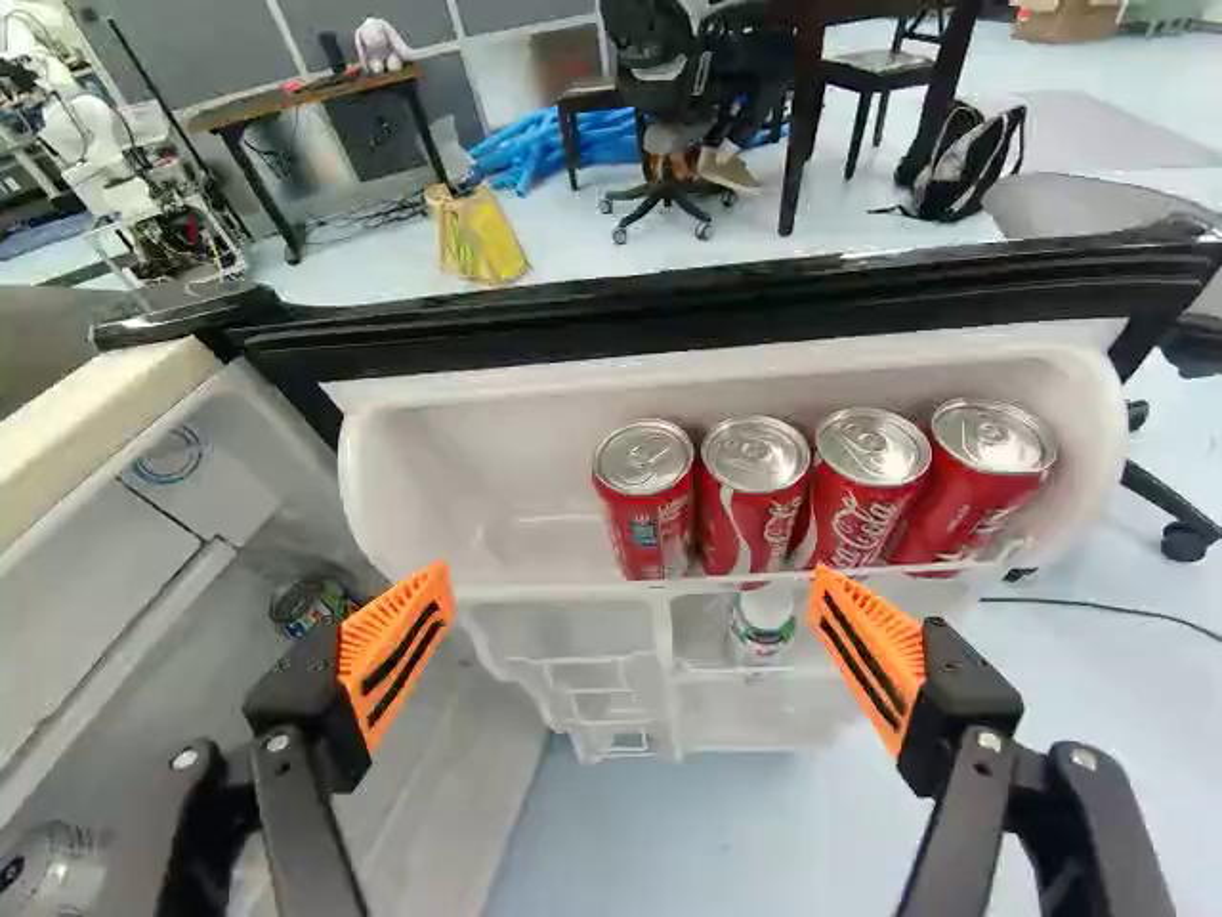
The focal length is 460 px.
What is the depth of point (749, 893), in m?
0.635
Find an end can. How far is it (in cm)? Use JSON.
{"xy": [646, 503], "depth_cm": 22.8}
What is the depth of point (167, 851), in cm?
8.1
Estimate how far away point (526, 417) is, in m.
0.260
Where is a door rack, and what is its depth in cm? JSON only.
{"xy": [499, 514], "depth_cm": 33.3}
